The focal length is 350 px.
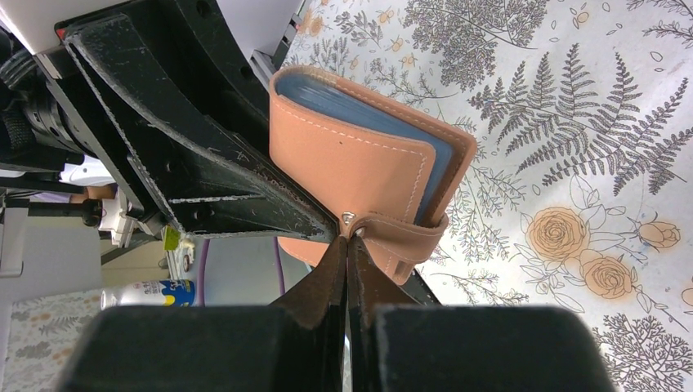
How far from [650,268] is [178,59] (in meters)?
0.290

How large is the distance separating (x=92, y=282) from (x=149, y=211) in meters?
2.413

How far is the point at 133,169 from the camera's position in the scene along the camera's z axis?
15.8 centimetres

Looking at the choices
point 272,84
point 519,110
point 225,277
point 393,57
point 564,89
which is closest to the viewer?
point 272,84

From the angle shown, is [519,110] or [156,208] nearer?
[156,208]

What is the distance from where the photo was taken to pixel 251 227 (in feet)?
0.567

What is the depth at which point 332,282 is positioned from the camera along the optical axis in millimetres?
93

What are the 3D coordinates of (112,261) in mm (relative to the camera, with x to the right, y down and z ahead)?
(-1707, 444, 2516)

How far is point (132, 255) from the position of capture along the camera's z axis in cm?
260.8

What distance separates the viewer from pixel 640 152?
0.735 ft

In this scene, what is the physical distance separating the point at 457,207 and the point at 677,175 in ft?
0.485

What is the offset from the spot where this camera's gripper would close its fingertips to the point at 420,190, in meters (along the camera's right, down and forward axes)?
(0.026, -0.022, -0.024)

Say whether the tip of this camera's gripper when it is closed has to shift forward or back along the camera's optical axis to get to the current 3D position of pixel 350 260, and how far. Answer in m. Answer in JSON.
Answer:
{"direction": "back", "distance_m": 0.036}

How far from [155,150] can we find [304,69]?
0.076 m

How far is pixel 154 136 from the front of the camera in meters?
0.153

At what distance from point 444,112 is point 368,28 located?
166mm

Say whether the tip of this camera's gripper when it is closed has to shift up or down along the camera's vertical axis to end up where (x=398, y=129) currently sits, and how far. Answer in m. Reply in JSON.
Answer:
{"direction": "up", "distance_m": 0.043}

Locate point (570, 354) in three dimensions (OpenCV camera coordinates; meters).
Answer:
(0.019, 0.013, 0.030)

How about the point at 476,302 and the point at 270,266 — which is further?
the point at 270,266

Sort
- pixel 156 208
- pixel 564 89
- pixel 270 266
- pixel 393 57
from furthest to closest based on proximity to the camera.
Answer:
pixel 270 266 → pixel 393 57 → pixel 564 89 → pixel 156 208

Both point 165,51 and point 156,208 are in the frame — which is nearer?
point 165,51

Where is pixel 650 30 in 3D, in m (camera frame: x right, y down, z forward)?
(0.194, -0.110, 0.226)

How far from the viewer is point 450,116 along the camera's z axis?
329mm

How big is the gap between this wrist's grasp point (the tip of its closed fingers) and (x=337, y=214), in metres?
0.014

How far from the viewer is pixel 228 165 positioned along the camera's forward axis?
0.146 meters

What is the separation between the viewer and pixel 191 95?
167mm

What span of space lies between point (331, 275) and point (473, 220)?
0.234 metres
